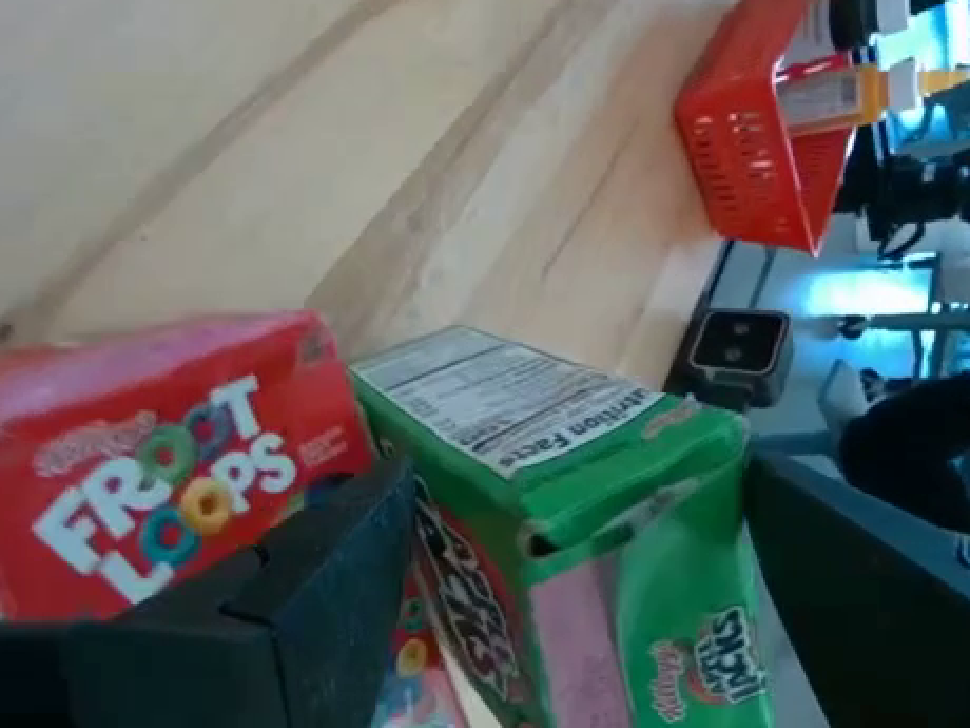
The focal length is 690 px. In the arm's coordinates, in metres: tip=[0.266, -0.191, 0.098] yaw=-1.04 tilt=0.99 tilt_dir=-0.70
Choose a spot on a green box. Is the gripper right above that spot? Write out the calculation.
Green box: pixel (568, 496)
Where the gripper would land: (574, 476)
Offset right in the image ≈ -0.013 m
Offset up in the image ≈ 0.000 m
Image right, in the arm's axes = (cos(yaw), sin(yaw)) = (cos(-1.04), sin(-1.04)) = (0.506, -0.862)
Image up, in the arm's axes = (-sin(yaw), cos(yaw)) = (0.862, 0.506)
Move = offset right * image right + offset up * image up = -0.013 * (0.506, -0.862) + 0.000 * (0.862, 0.506) = (-0.007, 0.011) m
Goal = tip + move = (0.266, -0.191) + (-0.007, 0.011) = (0.259, -0.180) m
Length of the move = sqrt((-0.007)^2 + 0.011^2) = 0.013 m
Lined up (within 0.02 m)? 0.013 < 0.02, so yes
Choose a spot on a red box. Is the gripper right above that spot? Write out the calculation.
Red box: pixel (106, 488)
Where the gripper would land: (574, 476)
Offset right in the image ≈ -0.042 m
Offset up in the image ≈ -0.003 m
Image right, in the arm's axes = (cos(yaw), sin(yaw)) = (cos(-1.04), sin(-1.04)) = (0.506, -0.862)
Image up, in the arm's axes = (-sin(yaw), cos(yaw)) = (0.862, 0.506)
Move = offset right * image right + offset up * image up = -0.042 * (0.506, -0.862) + (-0.003) * (0.862, 0.506) = (-0.024, 0.035) m
Goal = tip + move = (0.266, -0.191) + (-0.024, 0.035) = (0.242, -0.156) m
Length of the move = sqrt((-0.024)^2 + 0.035^2) = 0.042 m
Lined up (within 0.02 m)? 0.042 >= 0.02, so no
